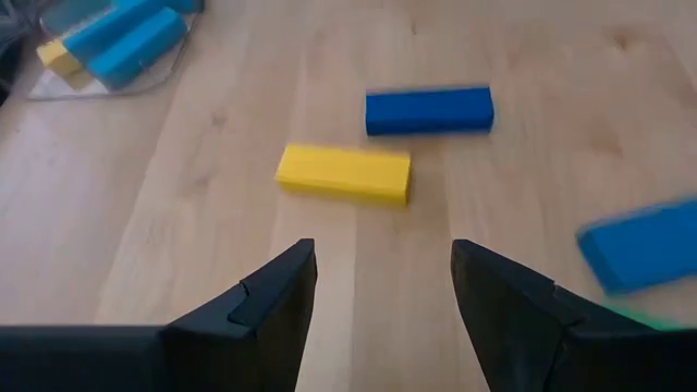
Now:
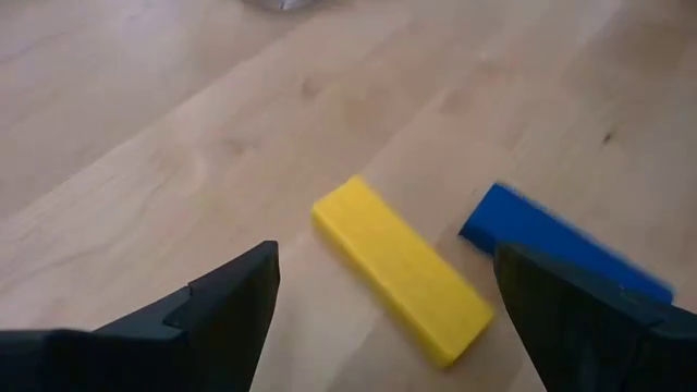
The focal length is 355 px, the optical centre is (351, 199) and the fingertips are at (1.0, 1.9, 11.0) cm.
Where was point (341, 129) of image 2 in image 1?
[258, 128]
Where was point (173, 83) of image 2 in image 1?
[120, 176]
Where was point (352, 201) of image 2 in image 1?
[296, 157]
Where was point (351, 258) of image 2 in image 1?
[324, 189]
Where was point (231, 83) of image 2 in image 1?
[164, 149]
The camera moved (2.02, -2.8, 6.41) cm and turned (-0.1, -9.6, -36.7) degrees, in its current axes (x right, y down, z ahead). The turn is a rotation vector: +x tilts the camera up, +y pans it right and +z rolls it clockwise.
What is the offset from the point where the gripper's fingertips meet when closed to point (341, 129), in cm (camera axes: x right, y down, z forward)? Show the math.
Same point in image 1: (258, 128)
Lens distortion: small
With the camera's turn undone = (258, 128) rotated by (0.1, 9.6, 36.7) degrees = (375, 106)
Parallax in x = 375 - 341 = 34 px
Pixels from centre = 375 - 351 = 24 px
Depth = (focal length · move right - pixels from centre · move ahead) / parallax = (355 · 2.02 - 24 · 6.41) / 34 = (717.1 - 153.84) / 34 = 563.26 / 34 = 16.6 cm
Right of the camera = (x - centre x) · depth / focal length = (341 - 351) · 16.6 / 355 = -0.5 cm
Down from the camera = (y - centre y) · depth / focal length = (129 - 199) · 16.6 / 355 = -3.3 cm
From the fingertips = (right, down, depth) - fingertips = (-0.5, -3.3, 16.6) - (1.0, 1.9, 11.0) = (-1.5, -5.2, 5.6) cm
Is that point where the fingertips would close? no
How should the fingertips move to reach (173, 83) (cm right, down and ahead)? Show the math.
Same point in image 1: (120, 176)
Lens distortion: small
With the camera's turn undone = (120, 176) rotated by (0.1, 9.6, 36.7) degrees = (247, 72)
Parallax in x = 247 - 173 = 74 px
Pixels from centre = 247 - 351 = -104 px
Depth = (focal length · move right - pixels from centre · move ahead) / parallax = (355 · 2.02 - (-104) · 6.41) / 74 = (717.1 - (-666.64)) / 74 = 1383.74 / 74 = 18.7 cm
Right of the camera = (x - centre x) · depth / focal length = (173 - 351) · 18.7 / 355 = -9.4 cm
Down from the camera = (y - centre y) · depth / focal length = (83 - 199) · 18.7 / 355 = -6.1 cm
From the fingertips = (right, down, depth) - fingertips = (-9.4, -6.1, 18.7) - (1.0, 1.9, 11.0) = (-10.4, -8.0, 7.7) cm
Is that point where the fingertips would close? no
